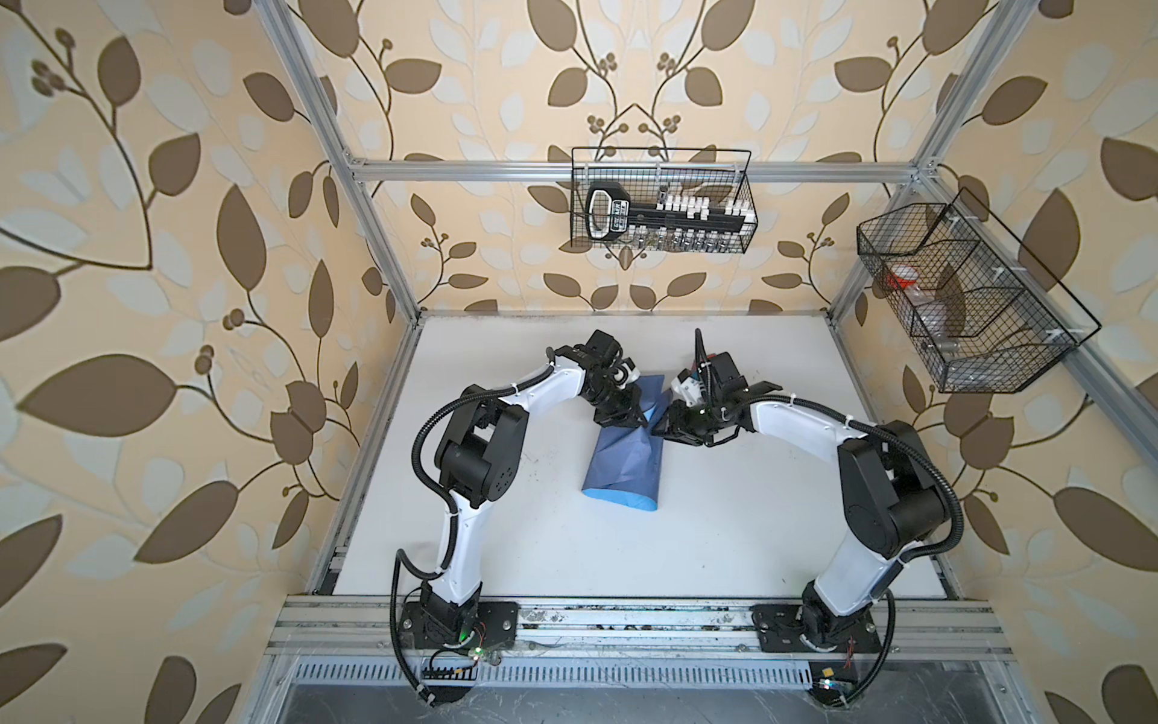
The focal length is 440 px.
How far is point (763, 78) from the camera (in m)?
0.810
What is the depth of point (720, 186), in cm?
94.1
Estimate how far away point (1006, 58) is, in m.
0.759
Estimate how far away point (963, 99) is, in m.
0.807
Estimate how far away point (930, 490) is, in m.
0.498
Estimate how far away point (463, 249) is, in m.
1.104
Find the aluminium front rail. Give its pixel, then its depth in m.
(306, 627), 0.764 m
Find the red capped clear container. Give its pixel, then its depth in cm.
(902, 276), 82.1 cm
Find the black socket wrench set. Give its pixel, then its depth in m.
(675, 222), 0.847 m
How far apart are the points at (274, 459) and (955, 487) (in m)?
1.247
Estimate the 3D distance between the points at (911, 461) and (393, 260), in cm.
112.8
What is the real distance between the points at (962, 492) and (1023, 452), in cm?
15.0
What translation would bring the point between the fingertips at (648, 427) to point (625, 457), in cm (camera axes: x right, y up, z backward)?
-5.0, -5.0, 5.6
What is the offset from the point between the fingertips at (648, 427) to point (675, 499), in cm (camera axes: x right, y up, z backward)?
5.3, -14.3, 1.8
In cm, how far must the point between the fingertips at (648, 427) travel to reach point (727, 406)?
24.8
